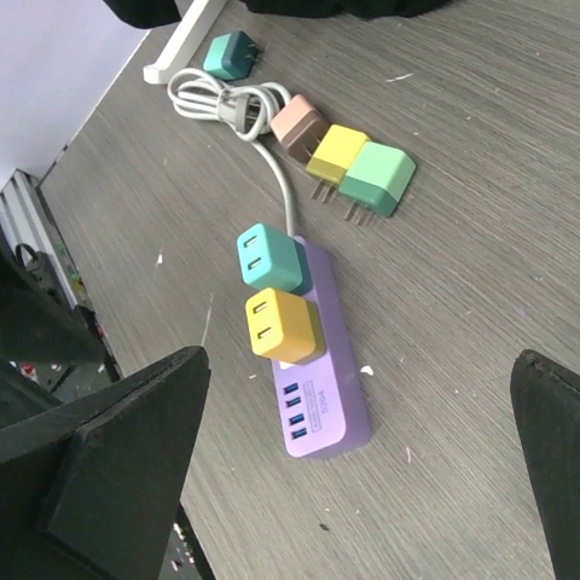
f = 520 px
Q: Are my fingertips within 100 mm of the yellow plug seen at (283, 324)?
a. No b. Yes
A: a
Q: From the tips of the fingers, how far forward along the approach axis is the teal plug seen at (271, 256)?
a. 308 mm b. 156 mm c. 434 mm d. 219 mm
A: b
Q: Suppose you drive the end effector forward by 200 mm. Would you still come up short of the purple power strip seen at (329, 393)?
a. Yes b. No
A: b
Q: Compute the lateral displacement of the purple power strip seen at (329, 393) from the center of the fingertips.
a. 20 mm left b. 20 mm right
A: a
